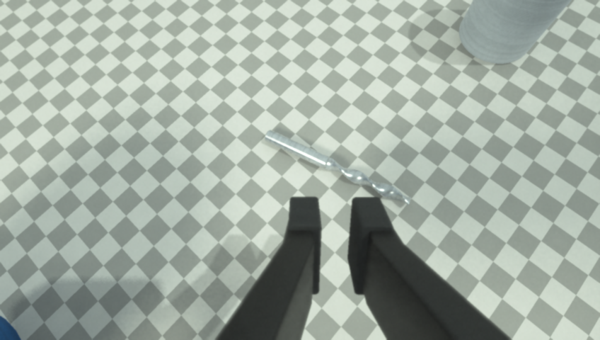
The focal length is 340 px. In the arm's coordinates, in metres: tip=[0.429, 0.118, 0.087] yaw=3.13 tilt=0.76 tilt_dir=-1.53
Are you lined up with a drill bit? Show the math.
Drill bit: pixel (332, 165)
Going straight down, the gripper lands at: (328, 250)
Error right in the image ≈ 0.003 m
Error up in the image ≈ 0.036 m
Image right, in the arm's axes = (cos(yaw), sin(yaw)) = (cos(3.13), sin(3.13)) = (-1.000, 0.012)
Image up, in the arm's axes = (-sin(yaw), cos(yaw)) = (-0.012, -1.000)
Move = error right · image right + error up · image up = 0.003 · (-1.000, 0.012) + 0.036 · (-0.012, -1.000) = (-0.003, -0.036) m
New position = tip + move = (0.429, 0.118) + (-0.003, -0.036) = (0.426, 0.082) m
Distance to move = √((-0.003)² + (-0.036)²) = 0.036 m
Lined up (within 0.02 m)? 0.036 ≥ 0.02, so no
